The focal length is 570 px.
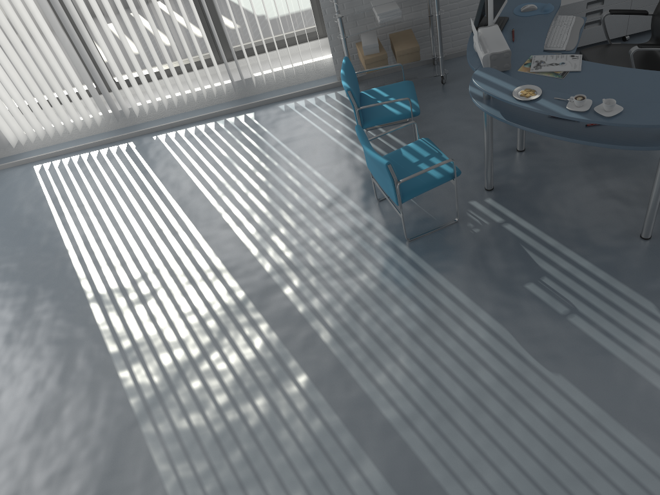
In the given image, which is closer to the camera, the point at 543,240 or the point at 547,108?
the point at 547,108

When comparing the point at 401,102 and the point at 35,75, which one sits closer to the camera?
the point at 401,102

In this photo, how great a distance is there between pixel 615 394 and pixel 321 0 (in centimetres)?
386

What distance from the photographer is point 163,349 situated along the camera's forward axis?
3.71m

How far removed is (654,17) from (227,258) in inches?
139

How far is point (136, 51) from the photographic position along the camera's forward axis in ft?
18.7

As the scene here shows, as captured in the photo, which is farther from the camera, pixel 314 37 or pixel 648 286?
pixel 314 37

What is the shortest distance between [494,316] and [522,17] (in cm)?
228

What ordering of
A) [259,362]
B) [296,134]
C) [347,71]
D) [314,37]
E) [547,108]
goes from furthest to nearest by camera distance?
1. [314,37]
2. [296,134]
3. [347,71]
4. [259,362]
5. [547,108]

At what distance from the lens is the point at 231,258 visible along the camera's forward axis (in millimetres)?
4171

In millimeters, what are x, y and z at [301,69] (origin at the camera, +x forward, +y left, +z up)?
(5606, 281, 1748)

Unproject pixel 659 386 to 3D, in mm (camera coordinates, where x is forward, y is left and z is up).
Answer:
(2869, -1652, -697)

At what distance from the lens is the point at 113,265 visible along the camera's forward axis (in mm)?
4397

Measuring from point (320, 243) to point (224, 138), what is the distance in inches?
71.2

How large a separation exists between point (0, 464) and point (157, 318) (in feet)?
4.02

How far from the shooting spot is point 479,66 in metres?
3.83

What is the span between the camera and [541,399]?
2.95 meters

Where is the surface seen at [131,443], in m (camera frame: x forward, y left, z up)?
(3.28, 1.14, -1.13)

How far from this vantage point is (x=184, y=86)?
5775 mm

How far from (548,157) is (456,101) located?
42.4 inches

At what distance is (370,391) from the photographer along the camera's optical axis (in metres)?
3.19

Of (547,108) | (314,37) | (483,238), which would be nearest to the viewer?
(547,108)

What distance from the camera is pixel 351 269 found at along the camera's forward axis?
3.85 metres
